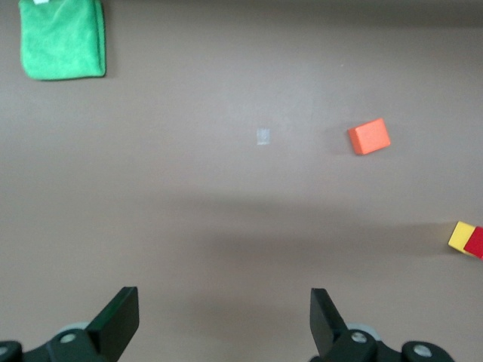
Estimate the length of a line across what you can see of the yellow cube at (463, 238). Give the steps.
True size ≈ 5.1 cm
Edges: (459, 250), (468, 225)
Size in the image = √((468 − 459)² + (250 − 225)²) = 27 px
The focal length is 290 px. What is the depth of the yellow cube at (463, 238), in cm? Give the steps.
Depth = focal length × true size ÷ size in the image = 290 × 5.1 ÷ 27 = 54.8 cm
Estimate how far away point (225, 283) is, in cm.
60.8
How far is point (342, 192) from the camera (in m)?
0.569
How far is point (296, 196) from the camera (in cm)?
57.6
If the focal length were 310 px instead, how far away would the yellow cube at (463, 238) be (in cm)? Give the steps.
Depth = focal length × true size ÷ size in the image = 310 × 5.1 ÷ 27 = 58.6 cm
